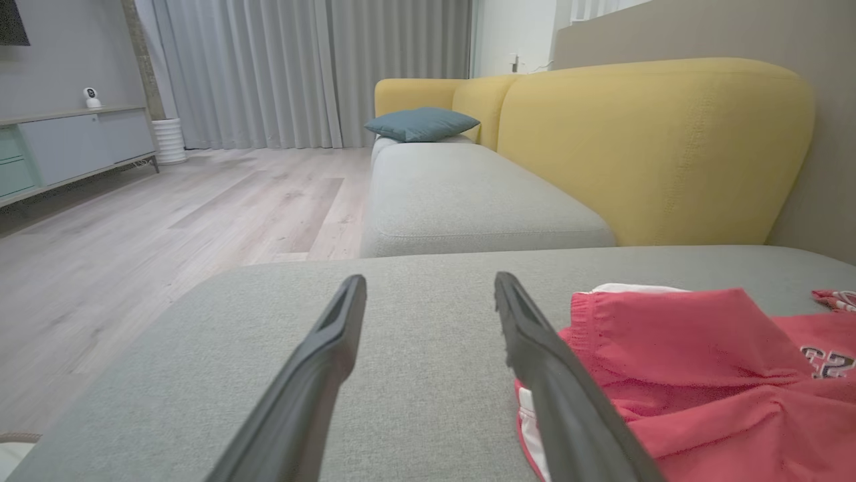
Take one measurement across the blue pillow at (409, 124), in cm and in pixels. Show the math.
True size ≈ 65.3 cm
Edge pixels: (364, 126), (479, 122)
Size in the image = sqrt((479 - 364)^2 + (126 - 122)^2) = 115 px
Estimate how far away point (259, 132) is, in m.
3.49
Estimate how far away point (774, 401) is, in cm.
19.4
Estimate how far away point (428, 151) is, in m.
1.34
